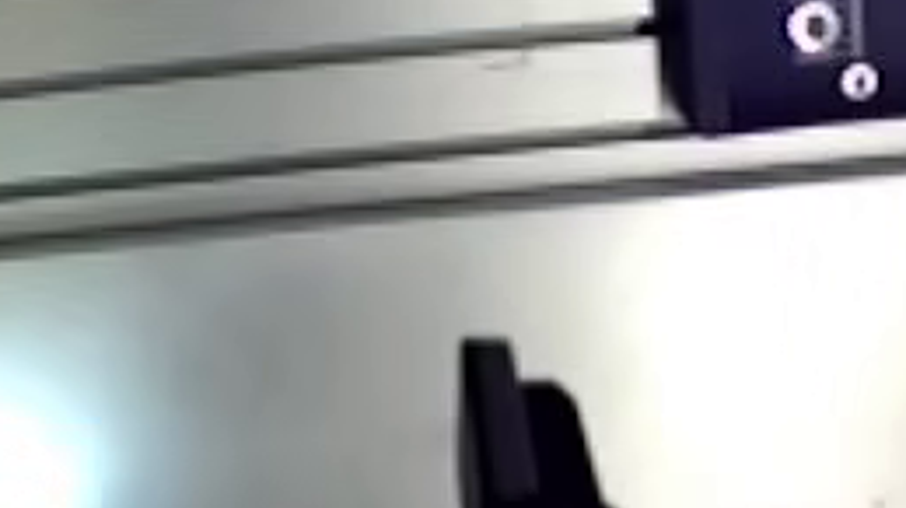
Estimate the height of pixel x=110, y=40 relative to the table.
0.0 cm

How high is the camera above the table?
61.3 cm

